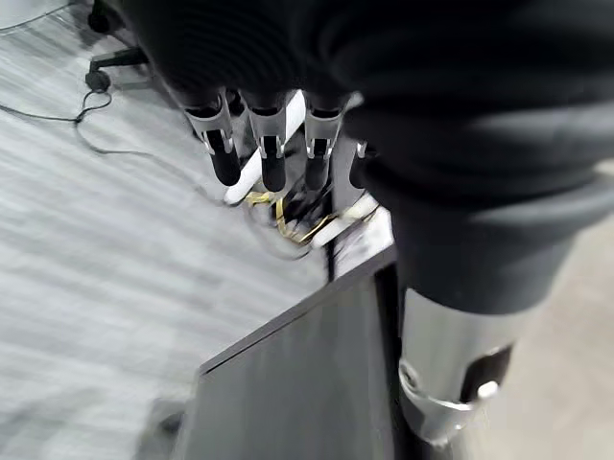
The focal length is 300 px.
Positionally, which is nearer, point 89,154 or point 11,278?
point 11,278

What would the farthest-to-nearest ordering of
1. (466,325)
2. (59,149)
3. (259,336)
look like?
(59,149) > (259,336) > (466,325)

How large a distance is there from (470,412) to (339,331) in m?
0.175

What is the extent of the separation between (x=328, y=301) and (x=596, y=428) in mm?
214

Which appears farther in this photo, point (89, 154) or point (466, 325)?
point (89, 154)

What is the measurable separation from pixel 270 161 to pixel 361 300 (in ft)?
0.490

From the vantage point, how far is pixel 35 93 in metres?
0.748

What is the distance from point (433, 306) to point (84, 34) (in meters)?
1.298

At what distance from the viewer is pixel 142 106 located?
0.905 m

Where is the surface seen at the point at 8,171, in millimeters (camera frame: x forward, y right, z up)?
(609, -629, 160)

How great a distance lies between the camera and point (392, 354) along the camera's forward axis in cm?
20.7

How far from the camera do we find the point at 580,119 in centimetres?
4.2

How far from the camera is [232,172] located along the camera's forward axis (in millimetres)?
156

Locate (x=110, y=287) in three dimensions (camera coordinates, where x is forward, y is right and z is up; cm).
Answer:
(61.2, -41.3, -8.2)

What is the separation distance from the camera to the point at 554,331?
5.50 inches

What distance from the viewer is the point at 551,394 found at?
5.12 inches

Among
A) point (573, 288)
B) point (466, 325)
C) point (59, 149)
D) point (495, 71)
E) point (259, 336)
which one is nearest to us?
point (495, 71)

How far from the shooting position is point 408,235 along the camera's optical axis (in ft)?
0.220

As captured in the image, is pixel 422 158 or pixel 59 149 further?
pixel 59 149

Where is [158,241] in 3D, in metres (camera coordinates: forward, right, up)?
(0.737, -0.380, 0.017)

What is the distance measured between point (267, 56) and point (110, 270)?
709mm

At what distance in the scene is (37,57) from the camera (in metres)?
0.797

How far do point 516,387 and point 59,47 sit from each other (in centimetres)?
126.1
